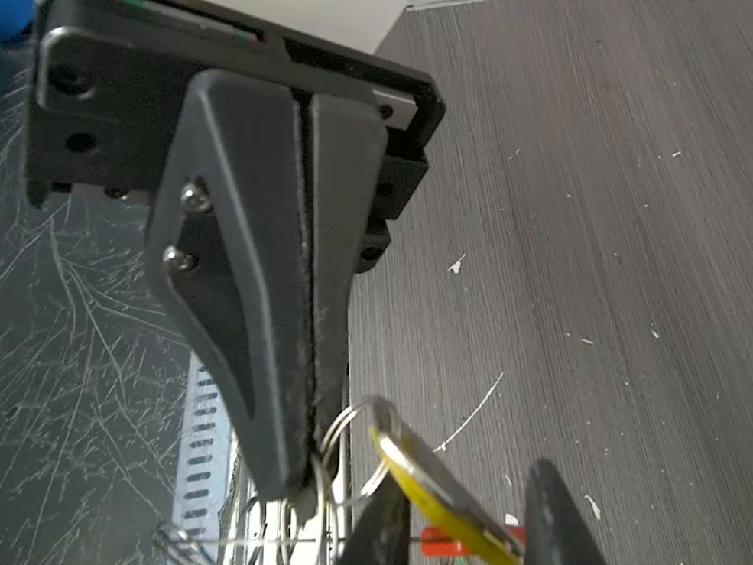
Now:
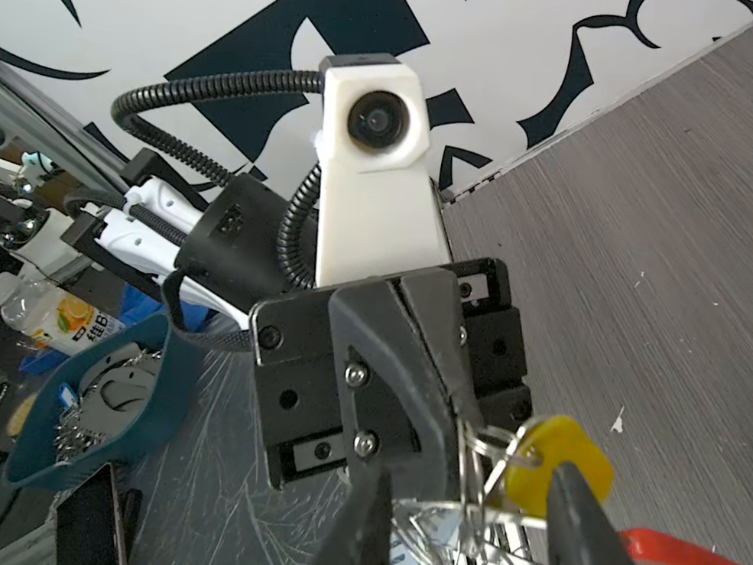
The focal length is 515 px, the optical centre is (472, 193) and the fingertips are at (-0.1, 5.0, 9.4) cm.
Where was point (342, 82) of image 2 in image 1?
out of view
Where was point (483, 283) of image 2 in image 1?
[409, 112]
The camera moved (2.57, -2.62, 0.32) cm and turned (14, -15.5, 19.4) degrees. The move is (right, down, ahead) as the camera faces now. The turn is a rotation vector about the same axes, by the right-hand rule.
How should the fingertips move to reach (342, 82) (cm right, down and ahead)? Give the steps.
In image 1: out of view, so can't triangulate
Estimated depth ≈ 16.9 cm
Right of the camera ≈ -4.3 cm
Down from the camera ≈ -3.4 cm
Offset = (right, down, depth) − fingertips = (-4.3, -3.4, 16.9) − (-0.1, 5.0, 9.4) = (-4.2, -8.4, 7.5) cm
Between the fingers? no
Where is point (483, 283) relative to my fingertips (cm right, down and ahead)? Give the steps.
In image 1: (409, 112)
Lens distortion: small, but non-square pixels can throw off triangulation
Estimated depth ≈ 21.5 cm
Right of the camera ≈ 0.5 cm
Down from the camera ≈ 3.5 cm
Offset = (right, down, depth) − fingertips = (0.5, 3.5, 21.5) − (-0.1, 5.0, 9.4) = (0.6, -1.5, 12.1) cm
Between the fingers? no
